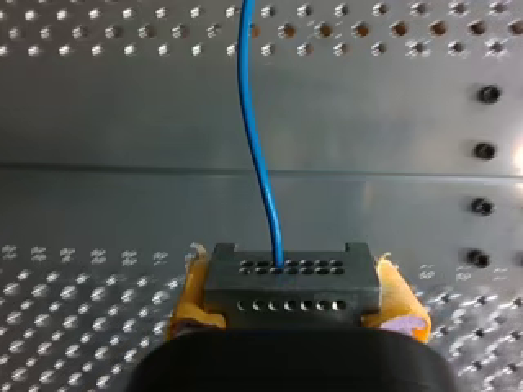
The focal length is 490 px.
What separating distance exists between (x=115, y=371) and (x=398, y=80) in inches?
9.85

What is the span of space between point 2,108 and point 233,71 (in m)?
0.144

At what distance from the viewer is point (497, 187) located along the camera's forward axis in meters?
0.265

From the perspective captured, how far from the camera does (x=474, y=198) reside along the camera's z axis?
0.268 metres

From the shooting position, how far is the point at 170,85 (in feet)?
0.946

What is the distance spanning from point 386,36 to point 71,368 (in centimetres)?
28.2

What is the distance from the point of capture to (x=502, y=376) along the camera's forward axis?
0.279 meters

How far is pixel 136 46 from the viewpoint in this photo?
28.9 cm

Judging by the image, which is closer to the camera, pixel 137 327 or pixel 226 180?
pixel 226 180

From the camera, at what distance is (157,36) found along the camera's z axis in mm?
286

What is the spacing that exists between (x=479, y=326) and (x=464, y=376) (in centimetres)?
3.2

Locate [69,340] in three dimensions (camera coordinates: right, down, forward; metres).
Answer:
(-0.124, 0.094, 0.323)

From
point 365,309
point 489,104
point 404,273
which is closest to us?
point 365,309

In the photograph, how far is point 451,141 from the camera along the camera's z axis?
0.266 meters

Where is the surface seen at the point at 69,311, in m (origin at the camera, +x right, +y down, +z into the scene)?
(-0.123, 0.074, 0.320)

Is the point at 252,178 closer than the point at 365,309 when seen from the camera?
No

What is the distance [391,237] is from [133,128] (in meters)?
0.164

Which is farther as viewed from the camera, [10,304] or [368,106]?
[10,304]

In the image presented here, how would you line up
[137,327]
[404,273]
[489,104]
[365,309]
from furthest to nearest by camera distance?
[137,327], [404,273], [489,104], [365,309]

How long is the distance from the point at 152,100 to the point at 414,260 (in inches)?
6.99

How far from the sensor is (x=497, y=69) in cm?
25.7

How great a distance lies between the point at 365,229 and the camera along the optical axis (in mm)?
281

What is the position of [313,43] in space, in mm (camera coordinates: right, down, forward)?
(28, -84, 272)
